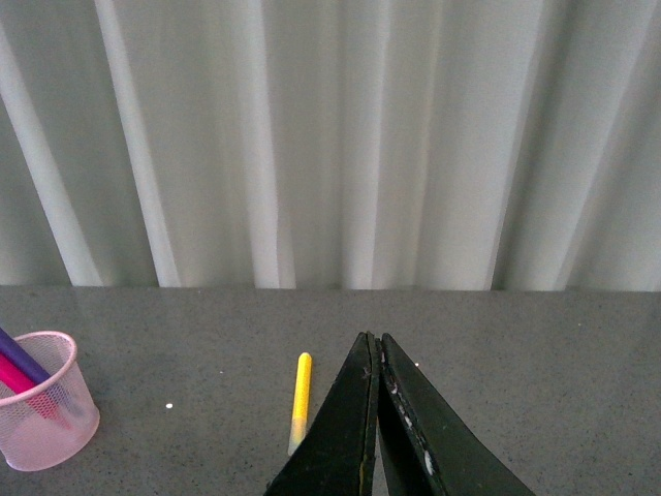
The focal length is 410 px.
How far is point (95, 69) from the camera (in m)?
0.53
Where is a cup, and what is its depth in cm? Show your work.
Location: (49, 421)
Edge pixels: (50, 331), (50, 466)
Size in pixels = 466 − 331 = 135 px
Actual size ≈ 12.5 cm
Distance from the camera = focal length × actual size / size in pixels = 410 × 12.5 / 135 = 38.0 cm
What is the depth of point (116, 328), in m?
0.57
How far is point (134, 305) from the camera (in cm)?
61.3
